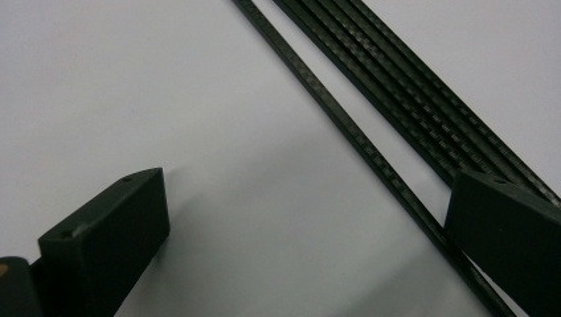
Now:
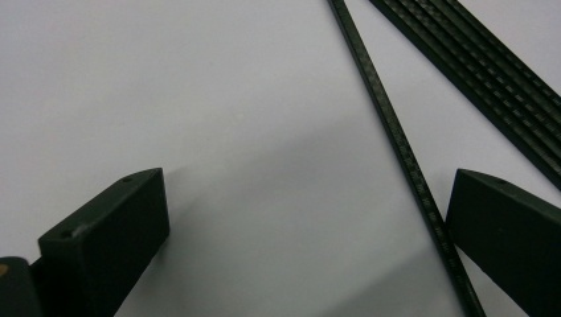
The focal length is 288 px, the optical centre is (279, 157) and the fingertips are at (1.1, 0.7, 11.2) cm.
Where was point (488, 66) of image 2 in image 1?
[416, 96]
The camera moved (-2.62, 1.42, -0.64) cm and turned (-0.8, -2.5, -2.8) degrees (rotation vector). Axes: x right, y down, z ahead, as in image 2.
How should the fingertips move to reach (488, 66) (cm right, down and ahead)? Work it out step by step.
Match in image 1: (416, 96)
Lens distortion: small
Corrected for the turn = (416, 96) rotated by (0.8, 2.5, 2.8) degrees = (435, 98)
Disparity in x = 435 - 488 = -53 px
Pixels from centre = 435 - 279 = 156 px
Depth = (focal length × move right - pixels from centre × move ahead) / disparity = (288 × (-2.62) - 156 × (-0.64)) / (-53) = (-754.56 - (-99.84)) / (-53) = -654.72 / (-53) = 12.4 cm
Right of the camera ≈ 9.2 cm
Down from the camera ≈ -4.0 cm
Offset = (right, down, depth) - fingertips = (9.2, -4.0, 12.4) - (1.1, 0.7, 11.2) = (8.1, -4.7, 1.2) cm
Between the fingers? no
